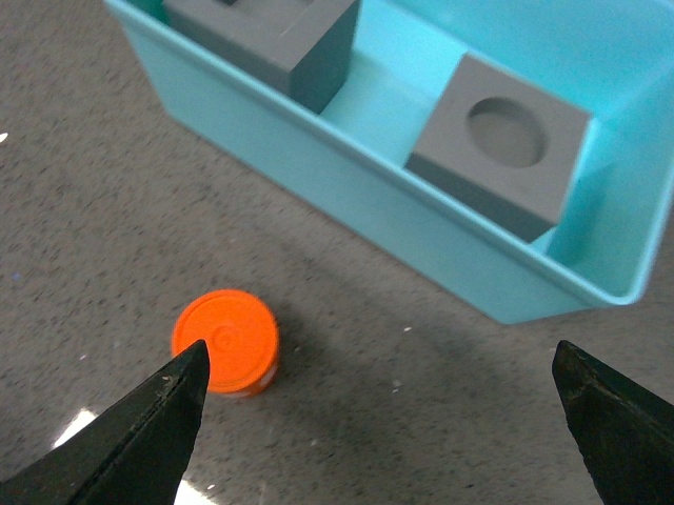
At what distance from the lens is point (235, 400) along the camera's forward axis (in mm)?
246

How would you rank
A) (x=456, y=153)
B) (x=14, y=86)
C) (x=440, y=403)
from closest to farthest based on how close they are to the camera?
(x=456, y=153) < (x=440, y=403) < (x=14, y=86)

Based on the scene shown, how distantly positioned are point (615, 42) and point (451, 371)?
0.276 meters

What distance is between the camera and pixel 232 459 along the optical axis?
23.5 cm

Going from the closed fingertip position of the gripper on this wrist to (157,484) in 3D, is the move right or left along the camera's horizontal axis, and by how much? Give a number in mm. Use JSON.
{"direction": "left", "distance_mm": 41}

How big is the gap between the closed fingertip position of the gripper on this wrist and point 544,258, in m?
0.128

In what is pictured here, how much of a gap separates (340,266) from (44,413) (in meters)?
0.192

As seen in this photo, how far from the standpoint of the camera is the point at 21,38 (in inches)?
12.62

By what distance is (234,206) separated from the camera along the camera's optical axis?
29.2cm

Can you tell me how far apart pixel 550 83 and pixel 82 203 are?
38.3 cm

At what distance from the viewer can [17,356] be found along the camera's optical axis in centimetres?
24.1

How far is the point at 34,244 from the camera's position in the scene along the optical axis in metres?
0.265

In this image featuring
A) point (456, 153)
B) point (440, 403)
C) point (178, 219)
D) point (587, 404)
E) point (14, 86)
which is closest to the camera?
point (587, 404)

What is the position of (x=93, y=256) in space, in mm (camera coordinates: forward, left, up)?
(267, 157, 1)

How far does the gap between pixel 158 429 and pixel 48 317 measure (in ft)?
0.736

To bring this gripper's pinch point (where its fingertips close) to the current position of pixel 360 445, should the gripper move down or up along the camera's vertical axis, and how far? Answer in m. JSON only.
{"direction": "down", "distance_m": 0.088}

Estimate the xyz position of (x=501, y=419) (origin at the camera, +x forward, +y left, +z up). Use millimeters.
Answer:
(262, -103, -102)

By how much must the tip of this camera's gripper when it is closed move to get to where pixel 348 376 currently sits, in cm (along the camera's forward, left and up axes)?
(16.0, 0.2, -5.1)

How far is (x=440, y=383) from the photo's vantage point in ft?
0.871

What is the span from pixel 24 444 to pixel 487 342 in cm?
27.8

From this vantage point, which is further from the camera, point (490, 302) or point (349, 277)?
point (349, 277)

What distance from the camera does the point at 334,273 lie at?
283mm

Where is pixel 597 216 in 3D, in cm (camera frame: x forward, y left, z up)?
(27.2, -17.0, 2.7)

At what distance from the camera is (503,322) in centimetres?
27.8

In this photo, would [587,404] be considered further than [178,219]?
No

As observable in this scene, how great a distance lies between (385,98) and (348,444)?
261 millimetres
